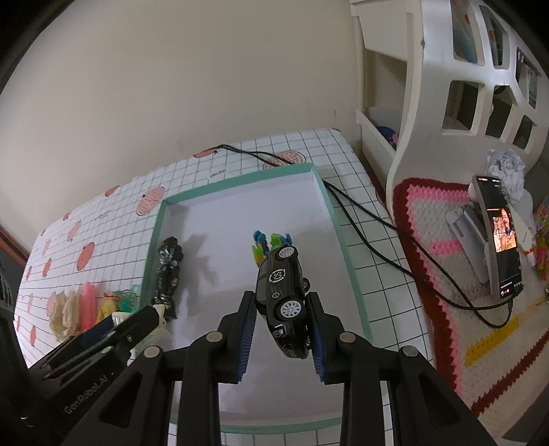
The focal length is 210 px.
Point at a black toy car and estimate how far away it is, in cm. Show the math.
Position in the image: (284, 292)
Endpoints: (255, 299), (304, 298)
Size in the image = sqrt((304 - 255)**2 + (299 - 298)**2) = 49 px
True size ~ 2.5 cm
Distance = focal length * true size / size in the image = 210 * 2.5 / 49 = 10.7 cm
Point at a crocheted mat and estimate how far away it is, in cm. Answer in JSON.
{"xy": [442, 223], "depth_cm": 21.5}
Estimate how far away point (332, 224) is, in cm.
24.7
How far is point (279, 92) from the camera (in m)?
0.325
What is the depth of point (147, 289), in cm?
21.2
